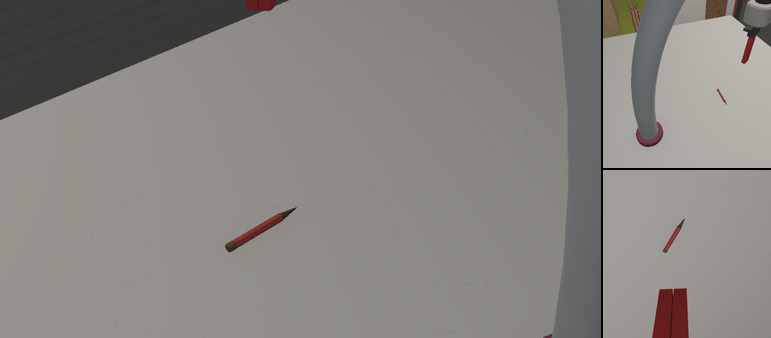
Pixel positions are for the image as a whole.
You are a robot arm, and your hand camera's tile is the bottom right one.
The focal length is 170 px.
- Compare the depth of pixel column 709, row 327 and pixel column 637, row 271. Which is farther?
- pixel column 709, row 327
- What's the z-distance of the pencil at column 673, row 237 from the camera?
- 34.4 cm
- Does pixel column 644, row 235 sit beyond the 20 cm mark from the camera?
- yes
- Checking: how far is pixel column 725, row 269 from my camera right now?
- 40.6 cm
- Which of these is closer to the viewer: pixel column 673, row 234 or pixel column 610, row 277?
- pixel column 673, row 234
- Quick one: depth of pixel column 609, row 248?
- 35.9 cm
